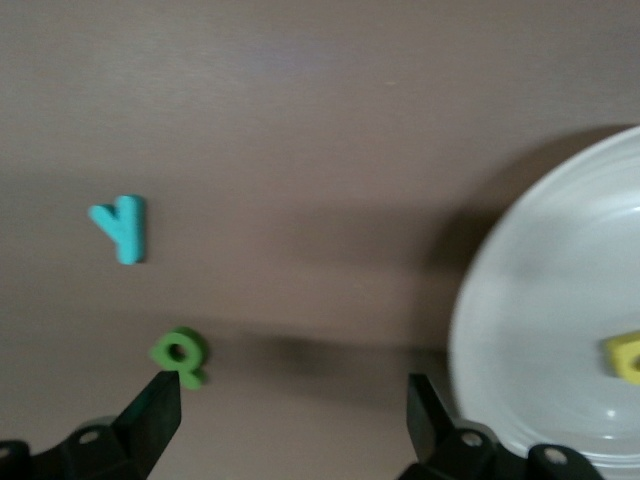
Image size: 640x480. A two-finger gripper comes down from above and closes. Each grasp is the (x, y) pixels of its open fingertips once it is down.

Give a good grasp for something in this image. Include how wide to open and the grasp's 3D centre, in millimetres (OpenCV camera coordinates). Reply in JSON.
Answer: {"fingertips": [[162, 381], [213, 326]], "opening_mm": 46, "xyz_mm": [-73, 62, 210]}

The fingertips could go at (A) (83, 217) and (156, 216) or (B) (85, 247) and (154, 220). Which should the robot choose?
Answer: A

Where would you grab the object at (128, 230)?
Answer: [[120, 272], [129, 176]]

